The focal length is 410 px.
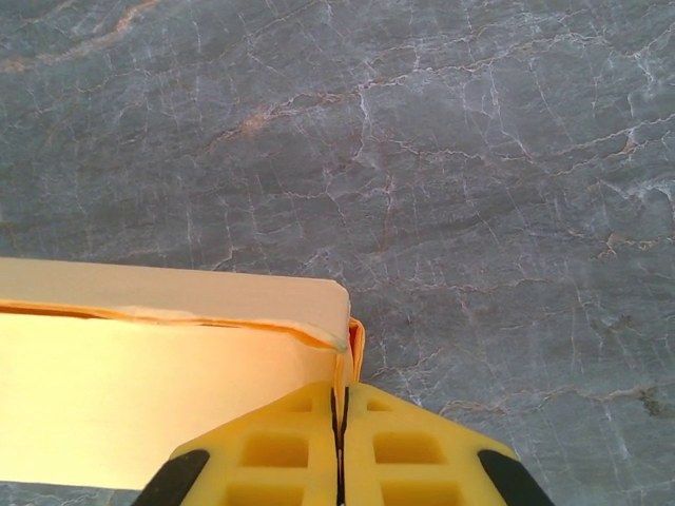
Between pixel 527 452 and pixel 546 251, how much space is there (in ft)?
0.303

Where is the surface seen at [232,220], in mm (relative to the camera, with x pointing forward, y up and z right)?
(218, 15, -58)

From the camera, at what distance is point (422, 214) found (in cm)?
20.9

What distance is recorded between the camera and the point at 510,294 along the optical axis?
19.6cm

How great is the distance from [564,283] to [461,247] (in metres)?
0.051

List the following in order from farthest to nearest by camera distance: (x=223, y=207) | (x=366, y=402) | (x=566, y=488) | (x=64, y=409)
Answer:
1. (x=223, y=207)
2. (x=566, y=488)
3. (x=64, y=409)
4. (x=366, y=402)

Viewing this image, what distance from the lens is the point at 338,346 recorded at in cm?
9.1

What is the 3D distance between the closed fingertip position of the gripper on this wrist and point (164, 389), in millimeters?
44

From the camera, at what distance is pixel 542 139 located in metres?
0.210

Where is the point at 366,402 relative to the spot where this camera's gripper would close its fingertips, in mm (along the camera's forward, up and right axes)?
(-13, 5, 4)

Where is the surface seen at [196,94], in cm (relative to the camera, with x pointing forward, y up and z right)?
(23.7, 9.0, -8.4)

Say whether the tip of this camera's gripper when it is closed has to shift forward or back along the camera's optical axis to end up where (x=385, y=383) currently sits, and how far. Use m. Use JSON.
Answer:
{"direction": "forward", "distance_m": 0.100}

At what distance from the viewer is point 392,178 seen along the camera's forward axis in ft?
0.703

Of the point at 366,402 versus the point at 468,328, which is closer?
the point at 366,402

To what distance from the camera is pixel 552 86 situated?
0.216m

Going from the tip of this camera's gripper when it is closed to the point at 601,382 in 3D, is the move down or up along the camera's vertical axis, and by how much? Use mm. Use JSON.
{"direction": "down", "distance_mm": 25}

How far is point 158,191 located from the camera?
0.742 feet

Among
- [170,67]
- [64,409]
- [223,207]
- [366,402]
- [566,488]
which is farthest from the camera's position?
[170,67]

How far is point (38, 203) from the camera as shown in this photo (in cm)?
23.2

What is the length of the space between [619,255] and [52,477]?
0.768 feet

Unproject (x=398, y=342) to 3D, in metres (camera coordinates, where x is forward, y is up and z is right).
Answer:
(0.197, -0.044, 0.027)

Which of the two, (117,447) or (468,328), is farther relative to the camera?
(468,328)

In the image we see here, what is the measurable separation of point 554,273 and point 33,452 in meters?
0.207

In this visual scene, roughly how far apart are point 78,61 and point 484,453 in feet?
0.986

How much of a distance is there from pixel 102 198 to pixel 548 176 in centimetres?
23.9

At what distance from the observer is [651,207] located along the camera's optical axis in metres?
0.198
